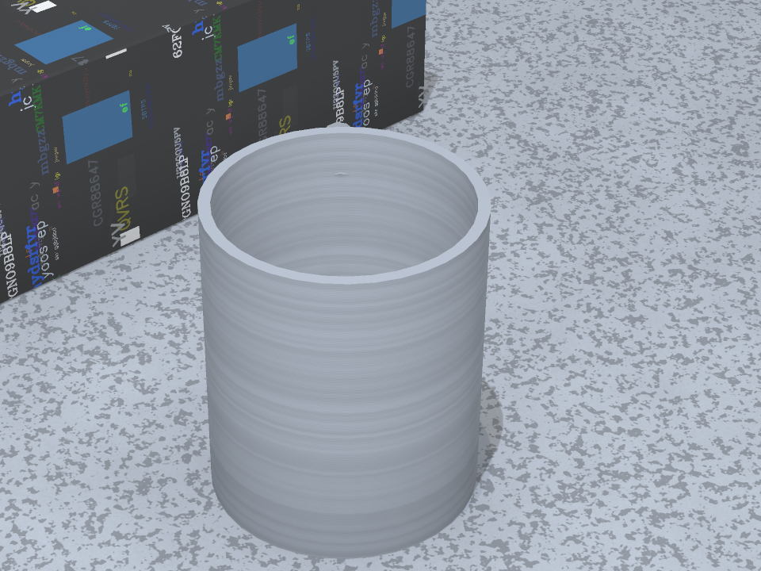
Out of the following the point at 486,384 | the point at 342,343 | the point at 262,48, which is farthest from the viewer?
the point at 262,48

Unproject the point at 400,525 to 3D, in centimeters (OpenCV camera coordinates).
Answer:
(0.5, 5.8, 46.3)

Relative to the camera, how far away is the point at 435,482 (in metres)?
0.462

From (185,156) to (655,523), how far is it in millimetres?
190

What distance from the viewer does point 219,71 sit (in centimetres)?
57.1

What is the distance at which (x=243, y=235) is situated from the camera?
475 mm

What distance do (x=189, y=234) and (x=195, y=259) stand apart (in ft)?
0.046

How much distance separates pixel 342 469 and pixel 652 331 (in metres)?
0.133

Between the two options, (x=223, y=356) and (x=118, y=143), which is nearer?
(x=223, y=356)

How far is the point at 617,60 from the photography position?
26.73 inches

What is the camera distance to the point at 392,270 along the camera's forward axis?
493 millimetres

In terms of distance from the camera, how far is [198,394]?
518 mm

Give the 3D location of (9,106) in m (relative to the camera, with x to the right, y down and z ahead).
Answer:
(-0.102, -0.049, 0.522)

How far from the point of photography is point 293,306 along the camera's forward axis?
0.424 metres

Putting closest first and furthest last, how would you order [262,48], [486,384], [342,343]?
[342,343], [486,384], [262,48]

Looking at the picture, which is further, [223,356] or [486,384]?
[486,384]

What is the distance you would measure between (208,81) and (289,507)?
0.162m

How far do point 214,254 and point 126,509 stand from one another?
82 mm

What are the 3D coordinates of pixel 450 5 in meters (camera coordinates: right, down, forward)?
(0.026, -0.105, 0.713)

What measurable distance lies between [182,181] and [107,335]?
6.4 centimetres

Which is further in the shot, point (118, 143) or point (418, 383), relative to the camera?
point (118, 143)

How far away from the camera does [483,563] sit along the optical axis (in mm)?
465

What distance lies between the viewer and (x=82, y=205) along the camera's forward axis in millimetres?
556
